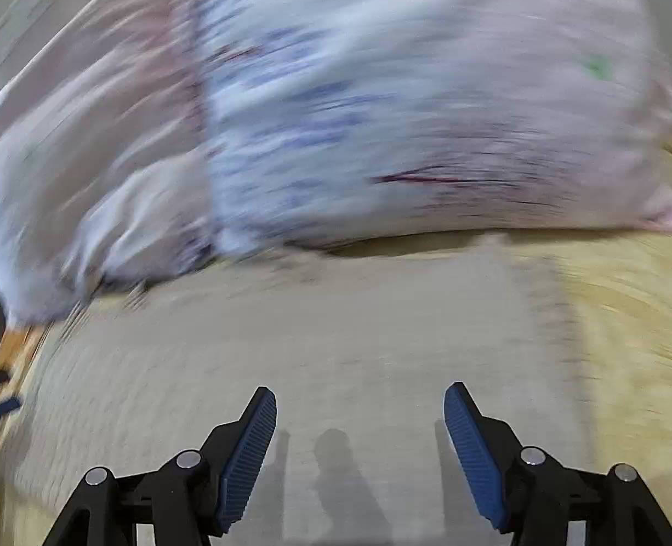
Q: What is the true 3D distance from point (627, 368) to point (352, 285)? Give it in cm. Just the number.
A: 18.5
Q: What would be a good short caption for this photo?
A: Robot gripper over a beige cloth
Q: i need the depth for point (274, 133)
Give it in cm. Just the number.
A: 22.4
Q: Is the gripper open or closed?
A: The gripper is open, with a wide gap between its two fingers.
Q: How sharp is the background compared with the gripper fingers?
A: Blurrier than the fingers
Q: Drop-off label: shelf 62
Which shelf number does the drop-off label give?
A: Shelf 62
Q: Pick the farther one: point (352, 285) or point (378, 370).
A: point (352, 285)
